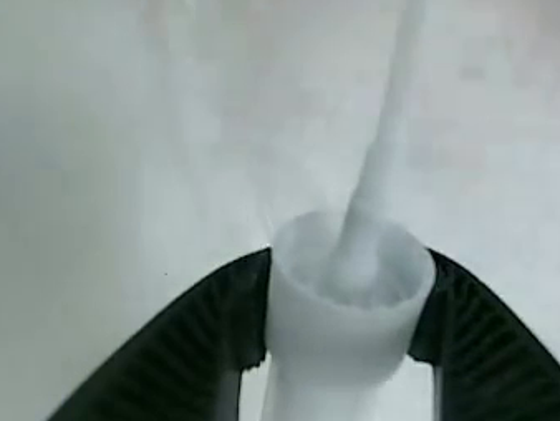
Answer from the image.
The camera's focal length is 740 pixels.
The direct distance between the surface at [443, 42] and the surface at [85, 285] works out to 112 millimetres.
By my estimate, the surface at [443, 42] is 182 millimetres from the camera.
When the surface at [270, 307] and the surface at [85, 285] are compared by distance to the camera, the closer is the surface at [270, 307].
The surface at [28, 30] is at a depth of 186 millimetres.
The surface at [300, 25] lies at roughly 183 millimetres from the camera.
Along the camera's viewing axis, the surface at [77, 57] is 187 millimetres out.
The range from the camera to the surface at [229, 33] is 184 millimetres.
